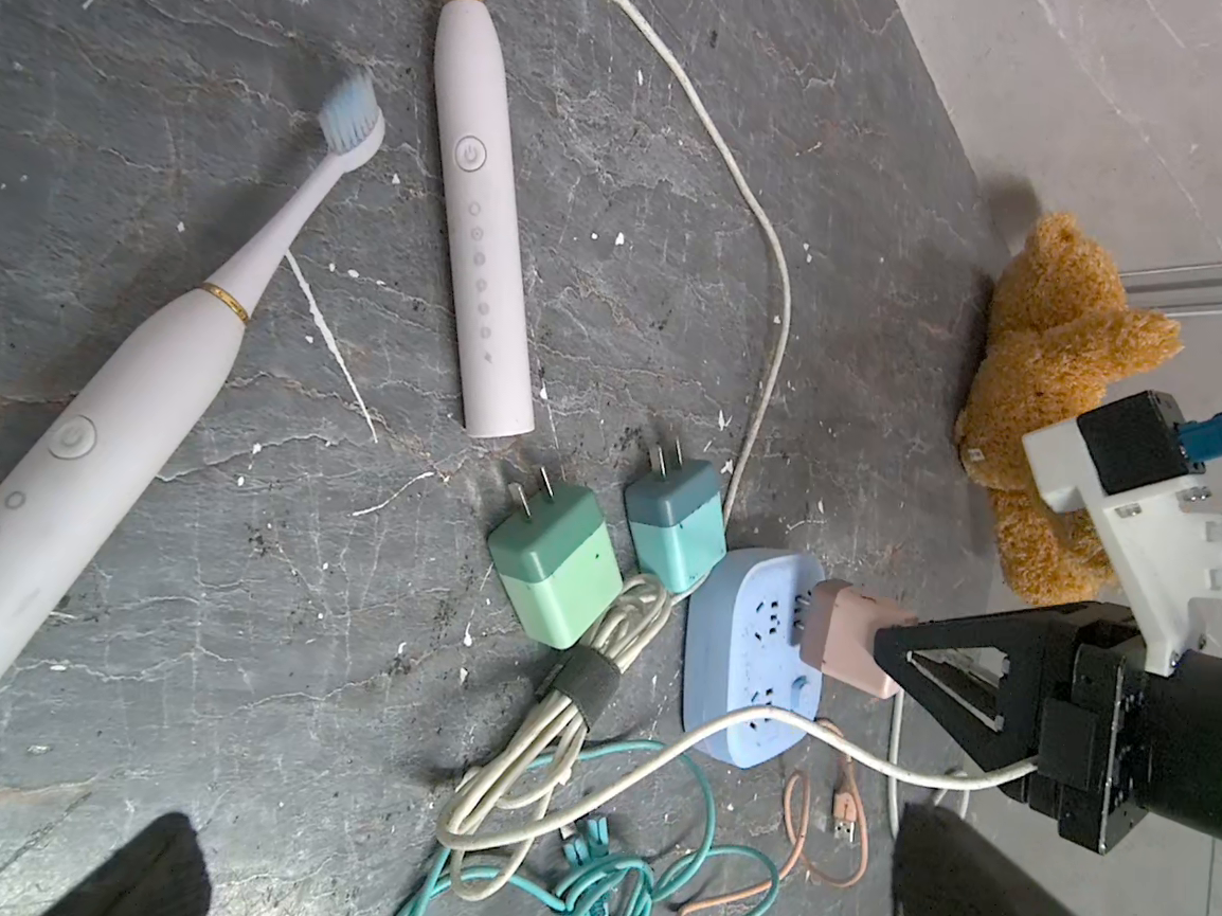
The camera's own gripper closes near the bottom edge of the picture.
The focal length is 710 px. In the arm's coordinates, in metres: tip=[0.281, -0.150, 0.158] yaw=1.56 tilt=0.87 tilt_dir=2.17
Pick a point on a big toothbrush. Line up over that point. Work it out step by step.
Big toothbrush: pixel (12, 554)
Spot straight below the gripper: (191, 647)
Error right in the picture ≈ -0.043 m
Error up in the picture ≈ 0.032 m
Picture right, in the arm's axes = (cos(yaw), sin(yaw)) = (cos(1.56), sin(1.56)) = (0.011, 1.000)
Picture up, in the arm's axes = (-sin(yaw), cos(yaw)) = (-1.000, 0.011)
Move = error right × picture right + error up × picture up = -0.043 × (0.011, 1.000) + 0.032 × (-1.000, 0.011) = (-0.032, -0.043) m
Target = tip + move = (0.281, -0.150) + (-0.032, -0.043) = (0.249, -0.193) m
Length of the move = √((-0.032)² + (-0.043)²) = 0.054 m
Lined up already (within 0.02 m)? 0.054 ≥ 0.02, so no
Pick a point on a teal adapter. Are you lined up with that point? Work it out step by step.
Teal adapter: pixel (672, 519)
Spot straight below the gripper: (191, 647)
Error right in the picture ≈ 0.184 m
Error up in the picture ≈ 0.024 m
Picture right, in the arm's axes = (cos(yaw), sin(yaw)) = (cos(1.56), sin(1.56)) = (0.011, 1.000)
Picture up, in the arm's axes = (-sin(yaw), cos(yaw)) = (-1.000, 0.011)
Move = error right × picture right + error up × picture up = 0.184 × (0.011, 1.000) + 0.024 × (-1.000, 0.011) = (-0.022, 0.184) m
Target = tip + move = (0.281, -0.150) + (-0.022, 0.184) = (0.259, 0.034) m
Length of the move = √((-0.022)² + 0.184²) = 0.185 m
Lined up (within 0.02 m)? 0.185 ≥ 0.02, so no
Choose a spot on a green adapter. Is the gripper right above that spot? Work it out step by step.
Green adapter: pixel (554, 564)
Spot straight below the gripper: (191, 647)
Error right in the picture ≈ 0.114 m
Error up in the picture ≈ 0.013 m
Picture right, in the arm's axes = (cos(yaw), sin(yaw)) = (cos(1.56), sin(1.56)) = (0.011, 1.000)
Picture up, in the arm's axes = (-sin(yaw), cos(yaw)) = (-1.000, 0.011)
Move = error right × picture right + error up × picture up = 0.114 × (0.011, 1.000) + 0.013 × (-1.000, 0.011) = (-0.012, 0.114) m
Target = tip + move = (0.281, -0.150) + (-0.012, 0.114) = (0.269, -0.036) m
Length of the move = √((-0.012)² + 0.114²) = 0.115 m
Lined up (within 0.02 m)? 0.115 ≥ 0.02, so no
